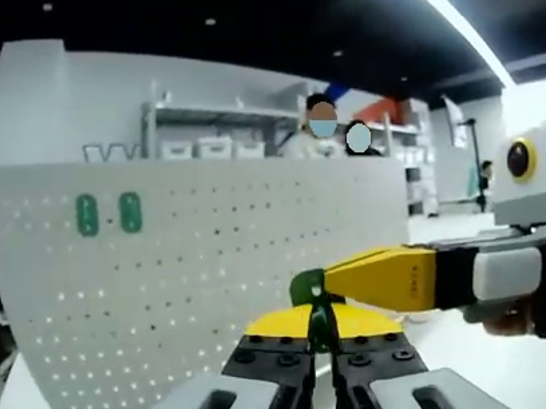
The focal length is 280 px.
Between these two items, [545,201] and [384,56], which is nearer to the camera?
[545,201]

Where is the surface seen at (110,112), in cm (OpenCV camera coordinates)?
(-161.4, -81.7, 233.7)

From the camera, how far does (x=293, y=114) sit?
8.855 feet

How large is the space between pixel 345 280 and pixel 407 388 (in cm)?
6.6

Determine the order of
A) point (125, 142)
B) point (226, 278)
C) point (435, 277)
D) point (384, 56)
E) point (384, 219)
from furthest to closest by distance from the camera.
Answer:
point (384, 56) → point (125, 142) → point (384, 219) → point (226, 278) → point (435, 277)

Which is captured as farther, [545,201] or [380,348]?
[545,201]

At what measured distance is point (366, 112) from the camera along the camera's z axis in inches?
159.86

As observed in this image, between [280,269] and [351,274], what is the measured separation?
0.29m

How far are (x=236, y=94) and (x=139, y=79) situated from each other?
1118mm

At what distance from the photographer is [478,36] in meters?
2.17

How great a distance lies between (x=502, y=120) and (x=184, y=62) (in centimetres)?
532.2

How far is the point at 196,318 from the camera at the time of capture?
1.069 feet

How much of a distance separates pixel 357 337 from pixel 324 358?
1.395 feet

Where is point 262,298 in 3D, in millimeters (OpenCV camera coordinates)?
(-17, 130, 378)

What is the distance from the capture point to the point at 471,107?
14.223ft

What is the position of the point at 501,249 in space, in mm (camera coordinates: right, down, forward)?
(93, 22, 90)

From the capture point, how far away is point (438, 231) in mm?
1353

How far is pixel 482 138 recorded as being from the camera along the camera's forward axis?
417.2 cm

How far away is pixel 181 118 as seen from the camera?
2.39 meters

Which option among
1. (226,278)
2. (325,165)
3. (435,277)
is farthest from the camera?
(325,165)

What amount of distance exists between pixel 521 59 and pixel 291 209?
5199 millimetres

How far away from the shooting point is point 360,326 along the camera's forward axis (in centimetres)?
8.7

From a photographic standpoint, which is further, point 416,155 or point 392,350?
point 416,155
